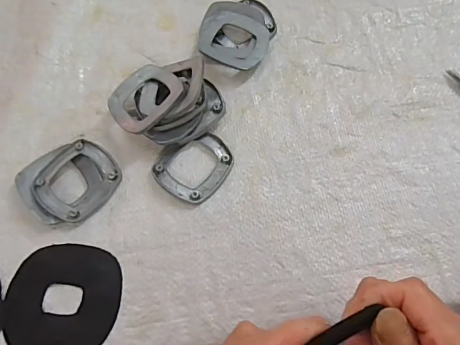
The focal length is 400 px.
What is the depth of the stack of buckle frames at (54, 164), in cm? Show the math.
Edge pixels: (32, 212), (109, 153)
Physical size ~ 7.8 cm
Size in the image = sqrt((109 - 32)**2 + (212 - 153)**2) = 97 px
Depth = focal length * physical size / size in the image = 400 * 7.8 / 97 = 32.2 cm
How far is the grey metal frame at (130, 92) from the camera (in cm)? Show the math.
Edge pixels: (118, 124), (171, 72)
Physical size ~ 6.4 cm
Size in the image = sqrt((171 - 118)**2 + (124 - 72)**2) = 74 px
Depth = focal length * physical size / size in the image = 400 * 6.4 / 74 = 34.6 cm
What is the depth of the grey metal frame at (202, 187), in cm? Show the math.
Edge pixels: (219, 138), (169, 193)
Physical size ~ 6.3 cm
Size in the image = sqrt((219 - 169)**2 + (193 - 138)**2) = 74 px
Depth = focal length * physical size / size in the image = 400 * 6.3 / 74 = 34.1 cm
